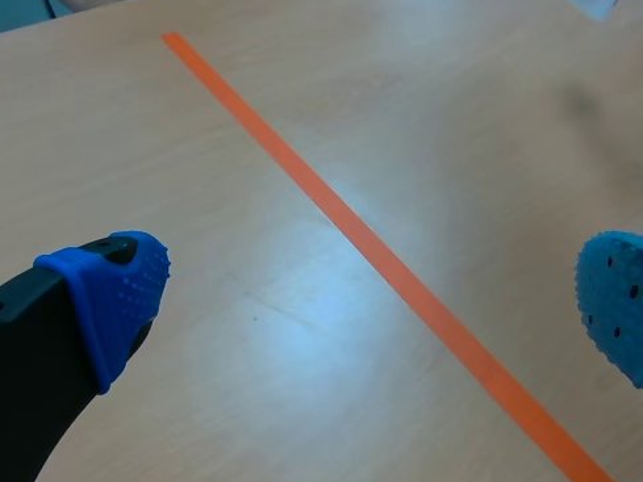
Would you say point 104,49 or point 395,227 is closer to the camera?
point 395,227

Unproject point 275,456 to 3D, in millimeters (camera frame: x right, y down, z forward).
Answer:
(-25, 120, 288)

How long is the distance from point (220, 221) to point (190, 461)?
17.2 cm

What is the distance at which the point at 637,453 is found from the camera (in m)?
0.294

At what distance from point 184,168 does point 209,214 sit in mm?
57

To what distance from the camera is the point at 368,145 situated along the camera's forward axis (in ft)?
1.479

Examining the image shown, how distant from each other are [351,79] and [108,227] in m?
0.272

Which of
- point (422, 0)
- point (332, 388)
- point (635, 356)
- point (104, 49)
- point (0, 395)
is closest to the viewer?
point (0, 395)

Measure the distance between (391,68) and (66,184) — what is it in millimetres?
324

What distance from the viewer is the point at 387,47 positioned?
0.549m

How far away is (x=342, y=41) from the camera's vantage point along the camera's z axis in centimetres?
55.3

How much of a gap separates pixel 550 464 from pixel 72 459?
26.5 cm

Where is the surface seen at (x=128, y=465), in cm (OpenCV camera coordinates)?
(-10.5, 12.2, 28.3)

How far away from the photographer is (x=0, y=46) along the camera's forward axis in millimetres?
526

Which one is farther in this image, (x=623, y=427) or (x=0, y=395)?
(x=623, y=427)

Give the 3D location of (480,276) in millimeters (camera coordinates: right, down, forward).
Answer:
(114, 25, 368)

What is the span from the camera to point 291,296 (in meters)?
0.352

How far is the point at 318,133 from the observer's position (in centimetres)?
45.8

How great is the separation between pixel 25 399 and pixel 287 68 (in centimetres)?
48.2

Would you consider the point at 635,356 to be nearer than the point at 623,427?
Yes

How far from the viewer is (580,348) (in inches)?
13.16

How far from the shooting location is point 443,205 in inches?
16.10

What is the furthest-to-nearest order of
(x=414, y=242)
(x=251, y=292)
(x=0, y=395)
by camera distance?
(x=414, y=242) → (x=251, y=292) → (x=0, y=395)
